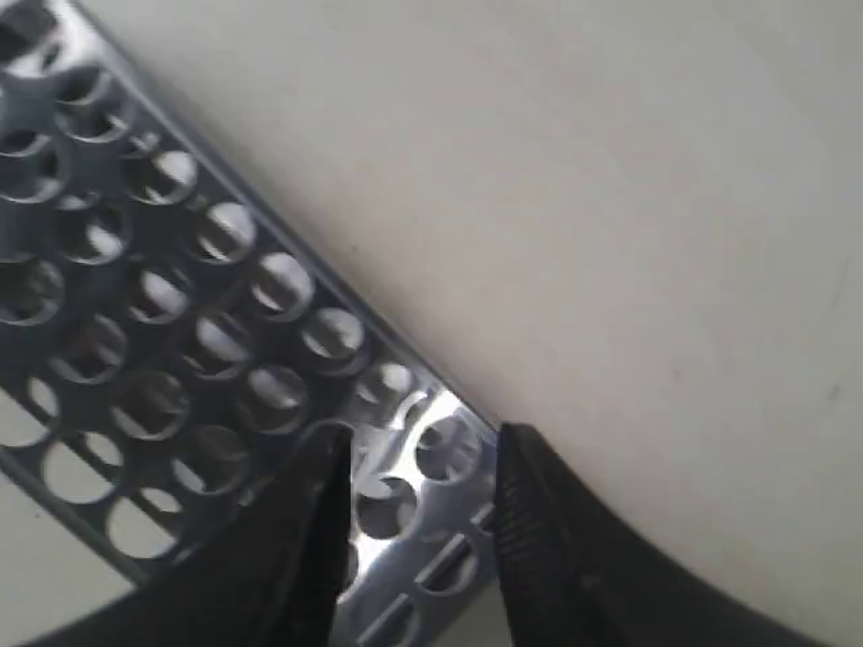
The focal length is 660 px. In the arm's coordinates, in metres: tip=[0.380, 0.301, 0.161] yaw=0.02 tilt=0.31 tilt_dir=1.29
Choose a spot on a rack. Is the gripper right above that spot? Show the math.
Rack: pixel (204, 298)
Where the gripper would land: (395, 374)
Offset right in the image: about -0.059 m
Offset up in the image: about 0.023 m
Image right, in the arm's axes = (cos(yaw), sin(yaw)) = (cos(0.02), sin(0.02)) = (1.000, 0.020)
Image up, in the arm's axes = (-sin(yaw), cos(yaw)) = (-0.020, 1.000)
Move = offset right * image right + offset up * image up = -0.059 * (1.000, 0.020) + 0.023 * (-0.020, 1.000) = (-0.059, 0.022) m
Target = tip + move = (0.380, 0.301) + (-0.059, 0.022) = (0.321, 0.323) m
Distance to move = sqrt((-0.059)^2 + 0.022^2) = 0.063 m
Lined up (within 0.02 m)? 0.063 >= 0.02, so no
